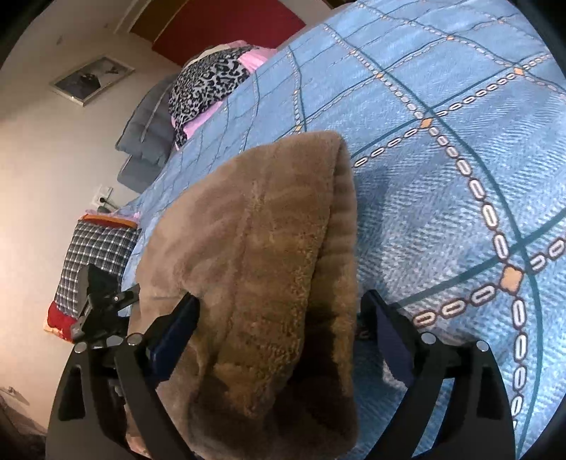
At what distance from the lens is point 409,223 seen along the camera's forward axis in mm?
102

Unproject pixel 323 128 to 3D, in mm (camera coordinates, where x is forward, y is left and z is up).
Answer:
(223, -49, 119)

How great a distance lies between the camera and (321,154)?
106 millimetres

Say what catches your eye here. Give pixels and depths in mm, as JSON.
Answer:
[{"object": "blue bedspread", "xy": [442, 170], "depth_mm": 96}]

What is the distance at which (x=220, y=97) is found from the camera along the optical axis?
89.6 centimetres

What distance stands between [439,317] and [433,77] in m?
0.21

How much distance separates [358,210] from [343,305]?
7.2 centimetres

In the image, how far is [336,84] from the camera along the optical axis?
0.25 meters

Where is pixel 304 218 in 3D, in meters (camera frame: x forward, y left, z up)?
(0.096, -0.010, 0.007)

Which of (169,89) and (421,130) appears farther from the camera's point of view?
(169,89)

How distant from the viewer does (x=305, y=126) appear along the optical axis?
254 millimetres

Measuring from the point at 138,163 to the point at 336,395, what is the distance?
1689 mm

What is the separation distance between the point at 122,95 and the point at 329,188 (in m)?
2.56

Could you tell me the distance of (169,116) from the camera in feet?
4.94

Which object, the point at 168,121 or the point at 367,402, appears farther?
the point at 168,121

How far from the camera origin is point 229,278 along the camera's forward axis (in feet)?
0.31

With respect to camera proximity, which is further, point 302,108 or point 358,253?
point 302,108

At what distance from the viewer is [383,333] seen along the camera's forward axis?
7.8 cm
